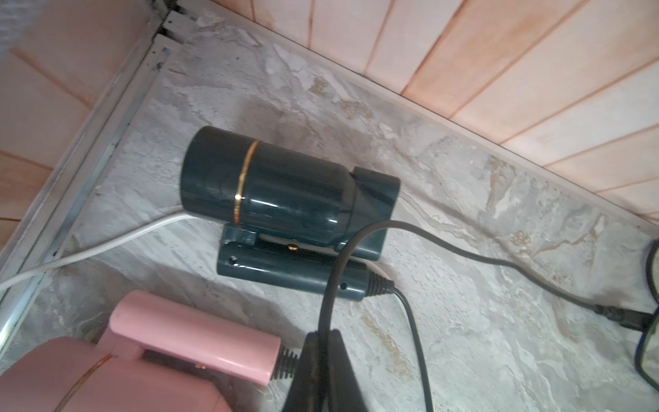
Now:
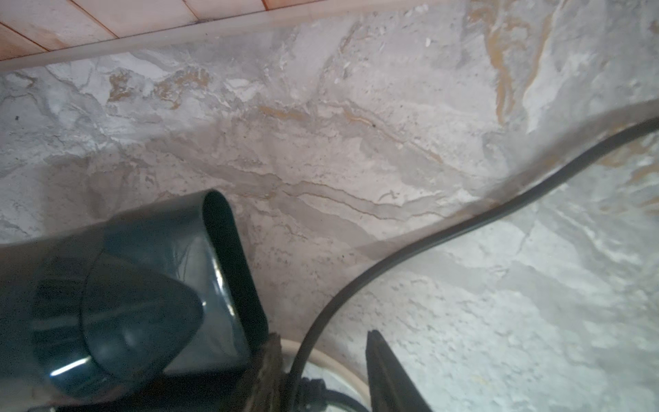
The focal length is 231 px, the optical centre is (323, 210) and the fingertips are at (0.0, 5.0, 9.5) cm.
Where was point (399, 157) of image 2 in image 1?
[445, 202]
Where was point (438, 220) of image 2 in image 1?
[452, 236]
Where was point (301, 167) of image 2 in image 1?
[403, 184]
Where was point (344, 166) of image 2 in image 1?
[422, 194]
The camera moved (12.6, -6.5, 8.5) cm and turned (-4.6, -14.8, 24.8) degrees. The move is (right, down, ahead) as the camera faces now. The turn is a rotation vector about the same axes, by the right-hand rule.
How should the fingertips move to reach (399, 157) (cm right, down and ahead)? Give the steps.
In image 1: (445, 202)
Lens distortion: small
Corrected for the turn = (445, 202) rotated by (4.6, 14.8, -24.8) degrees = (513, 104)
Parallax in x = 513 − 399 = 114 px
Pixels from centre = 513 − 323 = 190 px
Depth = (focal length × move right − pixels from centre × move ahead) ÷ parallax = (231 × 12.6 − 190 × 8.5) ÷ 114 = (2910.6 − 1615) ÷ 114 = 1295.6 ÷ 114 = 11.4 cm
Right of the camera ≈ 3.7 cm
Down from the camera ≈ -2.4 cm
Offset = (right, down, depth) − fingertips = (3.7, -2.4, 11.4) − (0.0, 5.0, 9.5) = (3.7, -7.4, 1.9) cm
Between the fingers? no
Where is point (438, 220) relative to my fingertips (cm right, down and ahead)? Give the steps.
In image 1: (452, 236)
Lens distortion: small
Corrected for the turn = (452, 236) rotated by (4.6, 14.8, -24.8) degrees = (539, 138)
Parallax in x = 539 − 438 = 101 px
Pixels from centre = 539 − 323 = 216 px
Depth = (focal length × move right − pixels from centre × move ahead) ÷ parallax = (231 × 12.6 − 216 × 8.5) ÷ 101 = (2910.6 − 1836) ÷ 101 = 1074.6 ÷ 101 = 10.6 cm
Right of the camera = (x − centre x) × depth ÷ focal length = (438 − 323) × 10.6 ÷ 231 = 5.3 cm
Down from the camera = (y − centre y) × depth ÷ focal length = (220 − 210) × 10.6 ÷ 231 = 0.5 cm
Offset = (right, down, depth) − fingertips = (5.3, 0.5, 10.6) − (0.0, 5.0, 9.5) = (5.3, -4.5, 1.1) cm
Between the fingers? no
